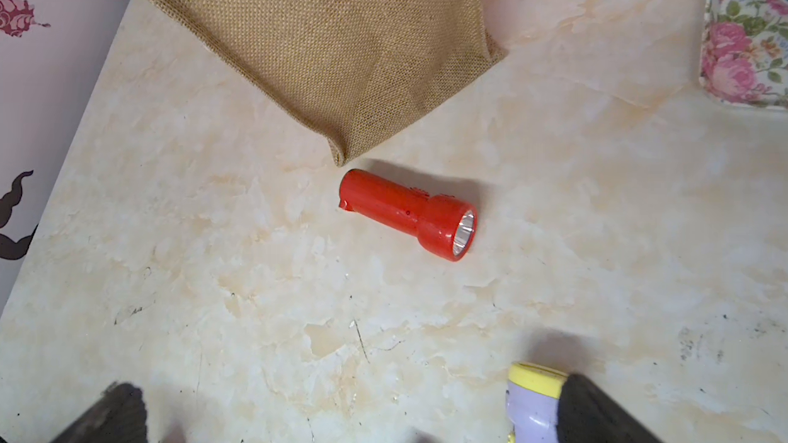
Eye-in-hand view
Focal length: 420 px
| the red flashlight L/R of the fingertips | Right |
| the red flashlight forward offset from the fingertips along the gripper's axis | 21.4 cm |
